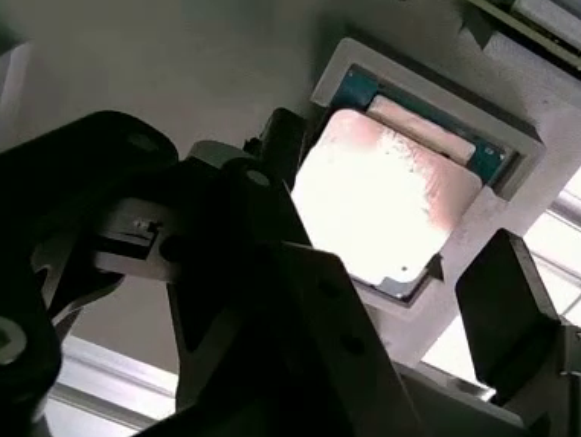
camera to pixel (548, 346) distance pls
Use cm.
11.7 cm
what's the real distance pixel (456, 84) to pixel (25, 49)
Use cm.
10.9 cm
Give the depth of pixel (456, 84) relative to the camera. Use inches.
5.9 in
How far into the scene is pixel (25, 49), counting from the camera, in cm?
15.9 cm
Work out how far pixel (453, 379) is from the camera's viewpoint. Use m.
0.215 m
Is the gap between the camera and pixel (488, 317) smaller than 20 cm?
Yes
